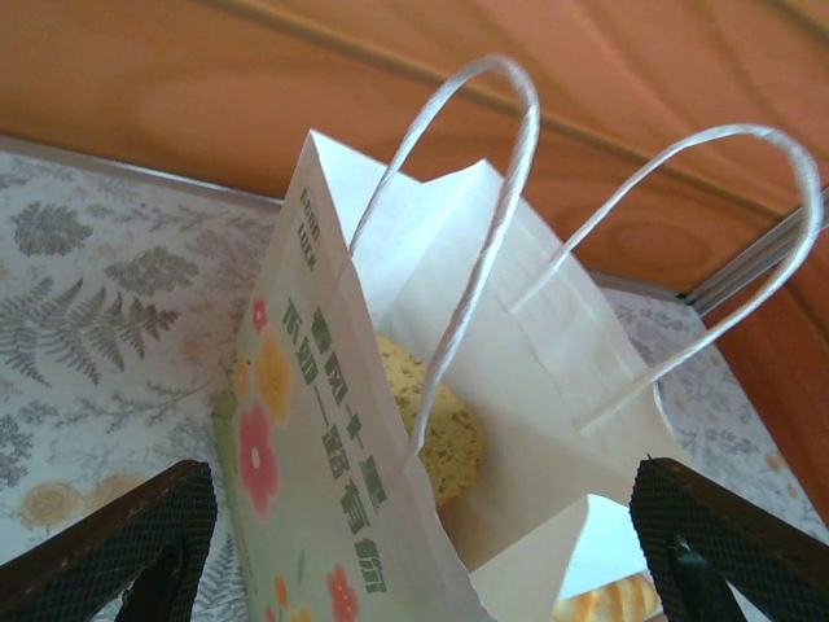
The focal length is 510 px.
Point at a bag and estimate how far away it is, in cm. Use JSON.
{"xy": [343, 541], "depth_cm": 20.5}
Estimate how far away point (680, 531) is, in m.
0.079
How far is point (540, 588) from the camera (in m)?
0.153
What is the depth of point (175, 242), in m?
0.478
